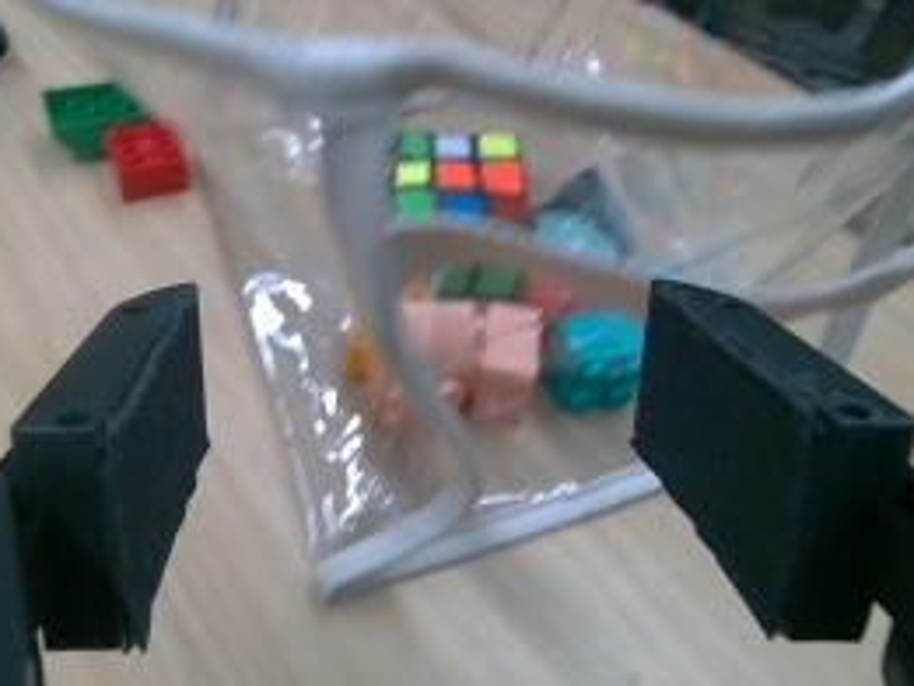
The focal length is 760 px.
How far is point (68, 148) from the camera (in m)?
0.353
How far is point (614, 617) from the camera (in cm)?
24.2
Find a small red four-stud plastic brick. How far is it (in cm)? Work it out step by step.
Position in the image: (145, 155)
Opposite edges: (114, 166), (179, 149)
Size in the image = √((179 − 114)² + (166 − 149)²) = 67 px
Physical size ≈ 2.9 cm
Distance from the camera = focal length × physical size ÷ size in the image = 760 × 2.9 ÷ 67 = 32.9 cm
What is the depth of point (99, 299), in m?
0.307
